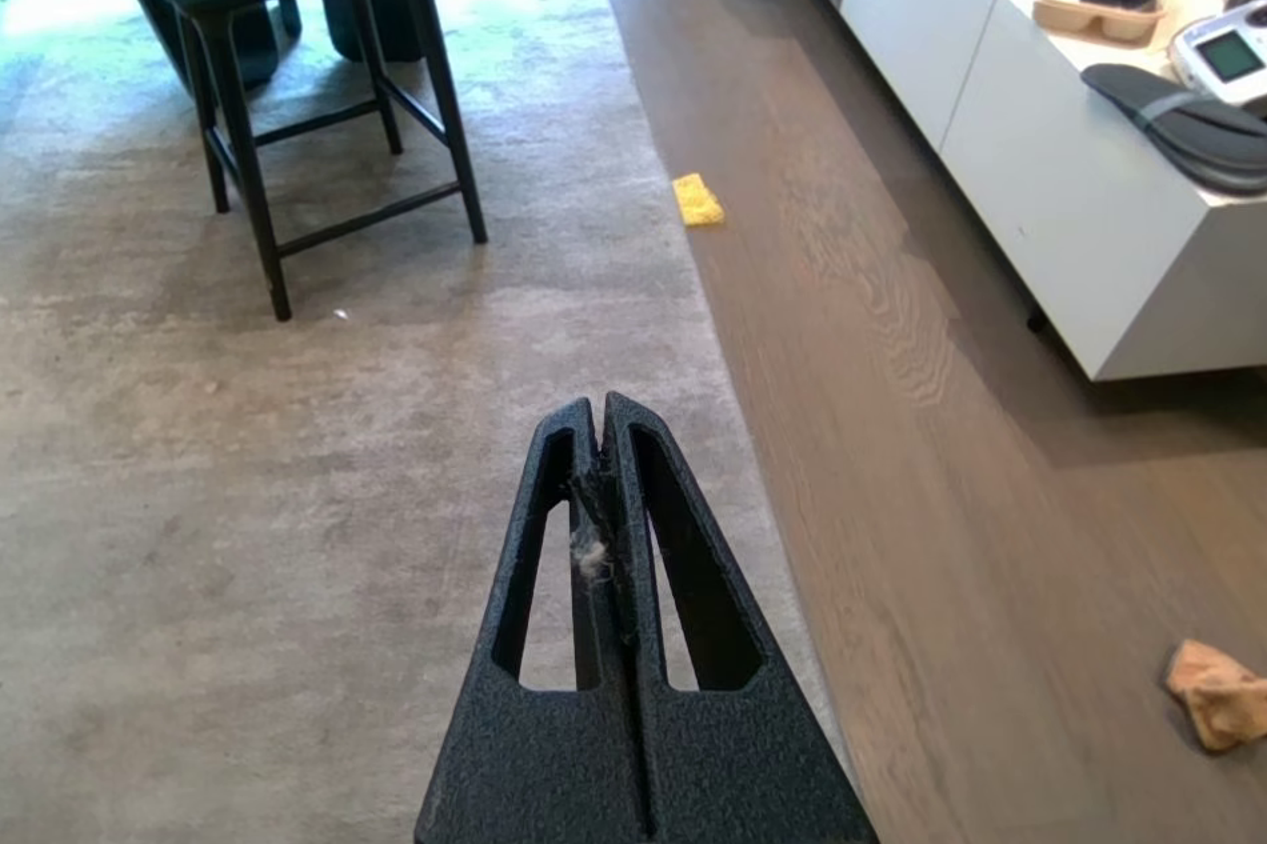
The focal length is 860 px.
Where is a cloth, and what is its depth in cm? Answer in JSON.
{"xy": [1230, 694], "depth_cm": 96.2}
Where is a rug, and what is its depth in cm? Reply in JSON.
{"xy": [136, 510], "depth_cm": 127.2}
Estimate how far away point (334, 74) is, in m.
2.024
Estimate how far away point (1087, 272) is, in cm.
120.1
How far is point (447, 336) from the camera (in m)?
1.471
